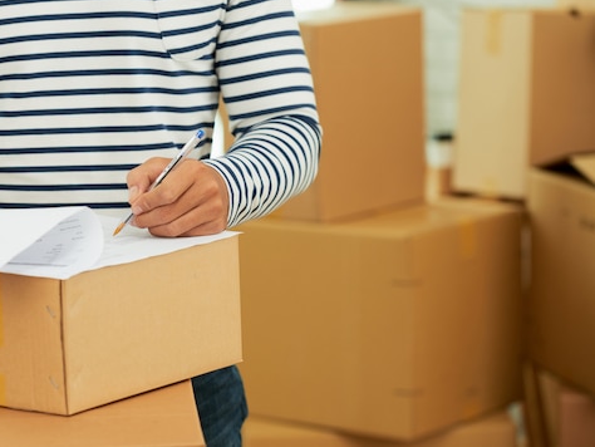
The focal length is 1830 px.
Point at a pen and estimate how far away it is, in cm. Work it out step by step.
Position in the image: (167, 171)
Edge pixels: (113, 235), (202, 131)
Apparent size = sqrt((202 - 113)^2 + (235 - 131)^2) = 137 px
True size: about 15.9 cm
Distance from the camera = focal length * true size / apparent size = 1830 * 15.9 / 137 = 212.4 cm
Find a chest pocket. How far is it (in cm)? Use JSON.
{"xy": [190, 15], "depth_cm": 236.2}
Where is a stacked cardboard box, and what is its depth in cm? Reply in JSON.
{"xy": [85, 348], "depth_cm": 196.0}
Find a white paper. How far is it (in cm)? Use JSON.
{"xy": [4, 245], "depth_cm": 193.0}
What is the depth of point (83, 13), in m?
2.341
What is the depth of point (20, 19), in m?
2.342
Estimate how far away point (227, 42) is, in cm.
240.2
